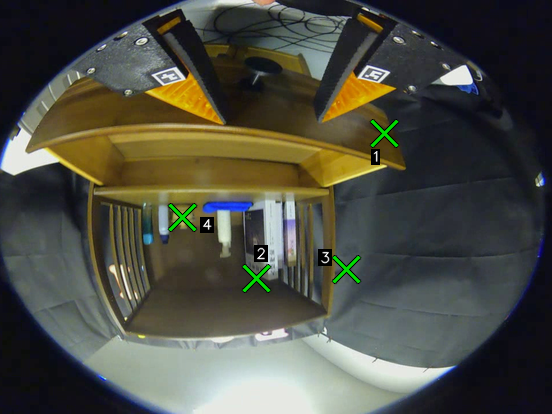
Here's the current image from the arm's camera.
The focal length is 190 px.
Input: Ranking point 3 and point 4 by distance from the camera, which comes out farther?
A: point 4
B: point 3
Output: B
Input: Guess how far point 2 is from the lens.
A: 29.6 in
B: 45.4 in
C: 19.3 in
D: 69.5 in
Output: A
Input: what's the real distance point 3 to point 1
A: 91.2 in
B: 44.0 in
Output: B
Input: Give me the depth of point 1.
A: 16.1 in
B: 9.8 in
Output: B
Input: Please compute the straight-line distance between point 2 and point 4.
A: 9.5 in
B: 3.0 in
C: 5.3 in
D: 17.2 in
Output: D
